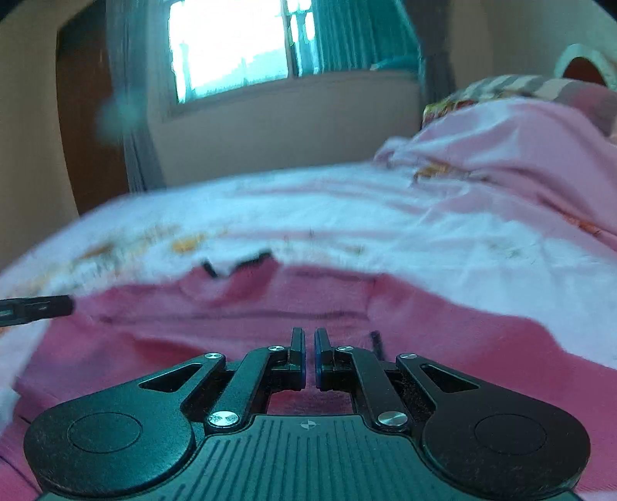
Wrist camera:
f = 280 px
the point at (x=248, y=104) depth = 143.3 cm.
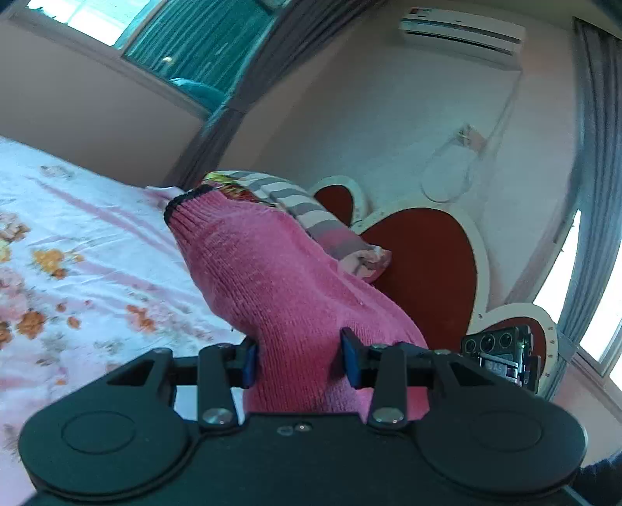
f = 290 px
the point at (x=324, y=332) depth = 12.2 cm.
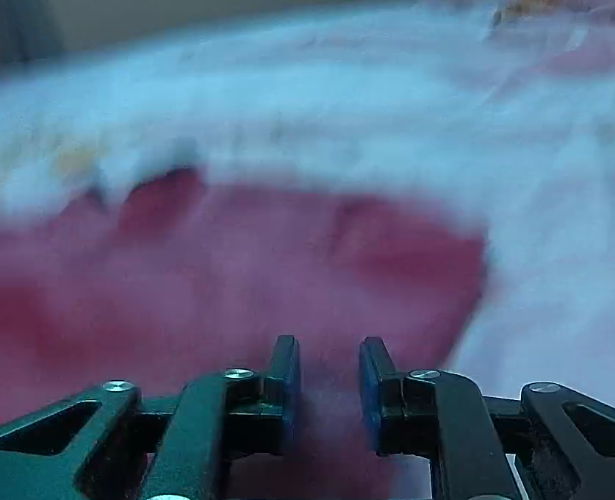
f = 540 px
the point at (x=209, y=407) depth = 8.3 cm.
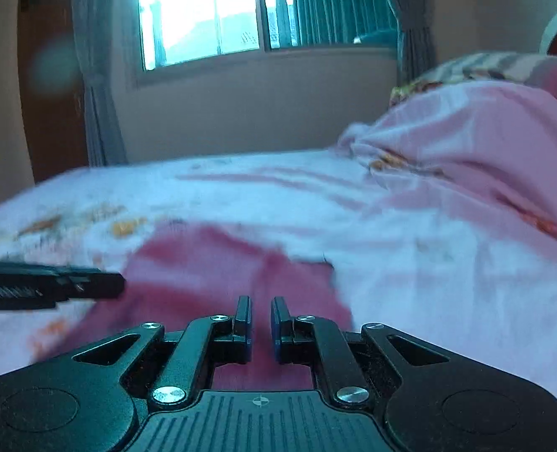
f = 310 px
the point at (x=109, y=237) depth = 42.5 cm.
